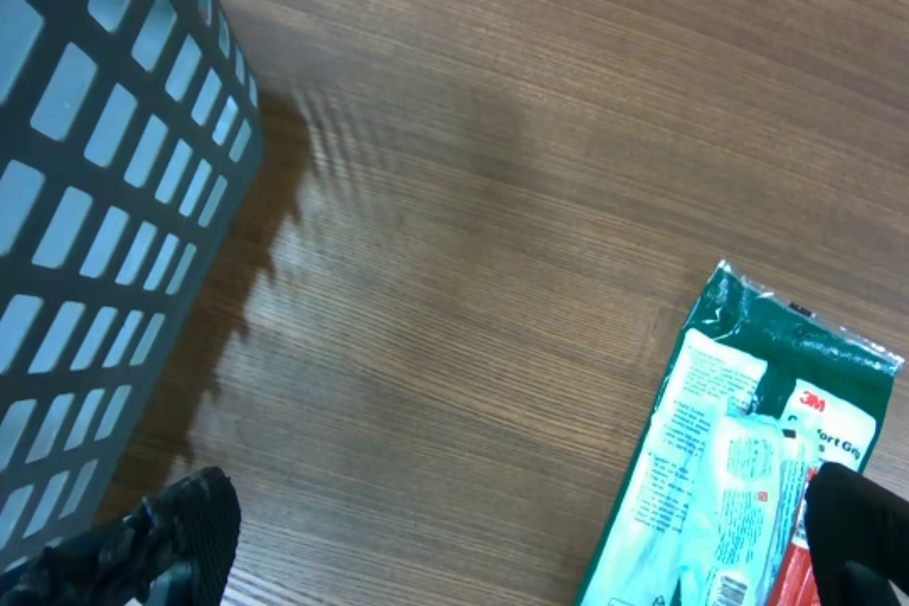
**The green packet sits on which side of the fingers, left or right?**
right

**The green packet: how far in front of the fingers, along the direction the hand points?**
about 20.5 cm

